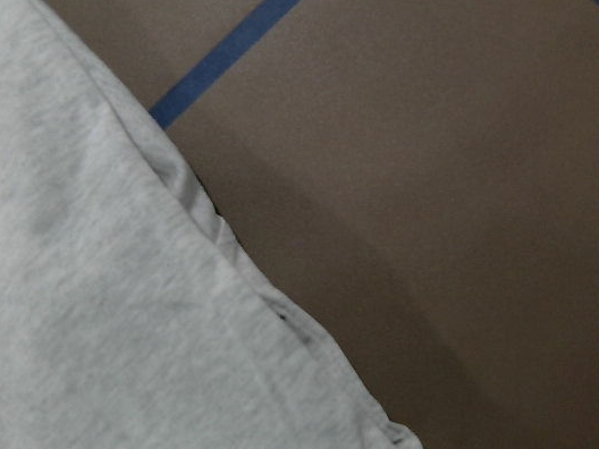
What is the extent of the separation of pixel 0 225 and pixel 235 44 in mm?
105

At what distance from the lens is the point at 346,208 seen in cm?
17.8

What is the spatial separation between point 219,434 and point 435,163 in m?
0.11

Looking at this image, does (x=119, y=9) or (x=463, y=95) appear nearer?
(x=463, y=95)

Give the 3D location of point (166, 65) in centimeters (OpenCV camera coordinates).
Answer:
(-4.9, -5.9, 19.7)

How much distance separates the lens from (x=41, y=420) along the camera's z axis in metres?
0.18

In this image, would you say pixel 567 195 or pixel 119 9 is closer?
pixel 567 195

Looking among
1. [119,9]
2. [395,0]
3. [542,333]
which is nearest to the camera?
[542,333]

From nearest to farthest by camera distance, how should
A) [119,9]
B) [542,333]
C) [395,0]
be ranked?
1. [542,333]
2. [395,0]
3. [119,9]

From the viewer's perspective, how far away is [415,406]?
16.7cm

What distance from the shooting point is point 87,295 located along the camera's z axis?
7.13 inches

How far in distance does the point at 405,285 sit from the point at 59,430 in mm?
127

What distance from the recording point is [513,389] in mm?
162

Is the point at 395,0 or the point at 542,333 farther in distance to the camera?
the point at 395,0

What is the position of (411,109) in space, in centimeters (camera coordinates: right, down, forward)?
(3.8, -3.9, 17.8)

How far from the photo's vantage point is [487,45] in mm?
175

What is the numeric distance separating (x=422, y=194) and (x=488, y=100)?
39 mm

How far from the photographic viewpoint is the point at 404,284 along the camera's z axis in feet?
0.56

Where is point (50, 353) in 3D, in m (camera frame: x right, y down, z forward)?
(-0.085, 0.044, 0.183)

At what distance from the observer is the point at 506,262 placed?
0.546 feet

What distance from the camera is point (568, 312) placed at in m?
0.16

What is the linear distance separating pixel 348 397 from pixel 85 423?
90mm

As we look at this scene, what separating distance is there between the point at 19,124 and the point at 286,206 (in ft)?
0.33
